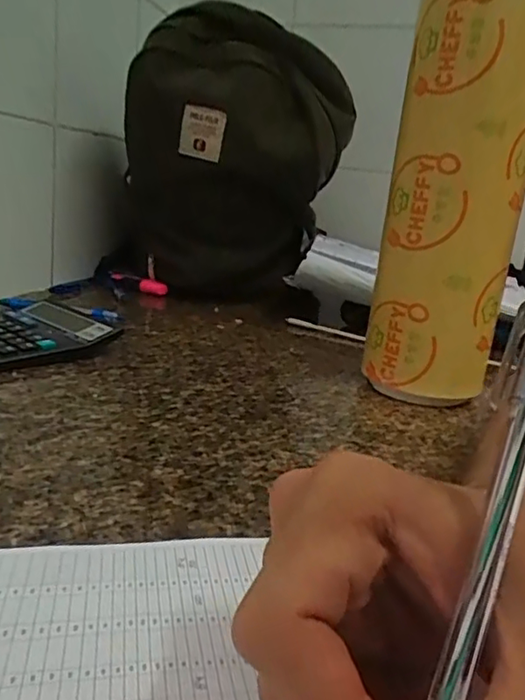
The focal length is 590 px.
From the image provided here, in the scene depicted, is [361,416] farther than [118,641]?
Yes

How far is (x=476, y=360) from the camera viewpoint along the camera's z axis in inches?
18.48

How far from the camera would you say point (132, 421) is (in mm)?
380

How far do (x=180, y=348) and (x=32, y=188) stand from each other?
43.7cm

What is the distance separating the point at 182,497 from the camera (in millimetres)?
295

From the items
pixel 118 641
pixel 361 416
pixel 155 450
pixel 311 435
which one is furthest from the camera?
pixel 361 416

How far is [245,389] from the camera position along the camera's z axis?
0.464 m

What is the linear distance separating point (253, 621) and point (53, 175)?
804mm

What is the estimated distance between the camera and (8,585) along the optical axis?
7.95 inches

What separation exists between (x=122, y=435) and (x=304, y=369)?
223mm

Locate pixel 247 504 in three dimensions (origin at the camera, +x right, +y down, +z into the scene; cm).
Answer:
(-0.8, 7.8, 29.5)

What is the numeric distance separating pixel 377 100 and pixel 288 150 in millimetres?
165

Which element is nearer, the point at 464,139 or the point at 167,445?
the point at 167,445

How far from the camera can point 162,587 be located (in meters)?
0.210

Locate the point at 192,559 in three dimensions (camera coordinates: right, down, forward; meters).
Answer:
(-0.027, 0.081, 0.227)

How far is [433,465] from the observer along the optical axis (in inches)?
14.37

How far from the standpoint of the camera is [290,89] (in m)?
0.761

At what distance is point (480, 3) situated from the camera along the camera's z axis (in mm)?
408

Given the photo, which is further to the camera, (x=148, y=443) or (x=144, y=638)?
(x=148, y=443)

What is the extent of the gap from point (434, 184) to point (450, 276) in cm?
6.9

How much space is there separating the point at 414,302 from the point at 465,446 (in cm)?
12.1

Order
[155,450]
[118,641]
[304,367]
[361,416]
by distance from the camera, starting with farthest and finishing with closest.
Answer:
[304,367] → [361,416] → [155,450] → [118,641]

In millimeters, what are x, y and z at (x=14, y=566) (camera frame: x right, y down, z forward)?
(-90, 79, 214)
